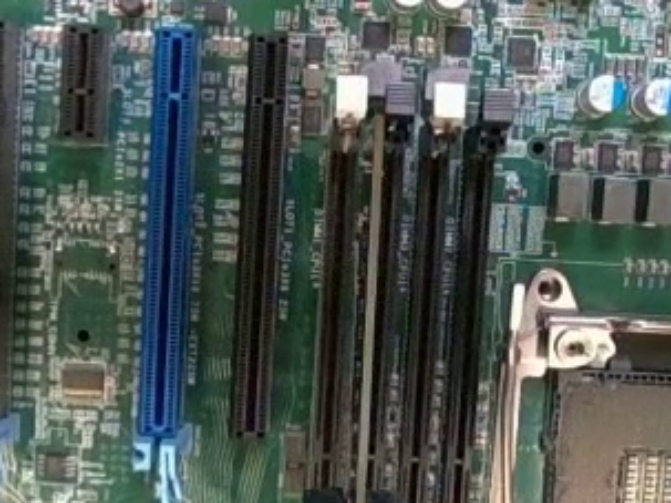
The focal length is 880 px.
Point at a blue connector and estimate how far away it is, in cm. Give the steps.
Pixel: (171, 240)
Endpoints: (159, 442), (178, 26)
Size in the image = √((178 − 159)² + (442 − 26)²) = 416 px
True size ≈ 9.0 cm
Depth = focal length × true size ÷ size in the image = 880 × 9.0 ÷ 416 = 19.0 cm
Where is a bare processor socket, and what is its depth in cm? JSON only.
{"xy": [661, 481], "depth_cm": 20.4}
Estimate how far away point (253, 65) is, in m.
0.189
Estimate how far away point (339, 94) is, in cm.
18.1
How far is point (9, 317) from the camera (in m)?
0.196
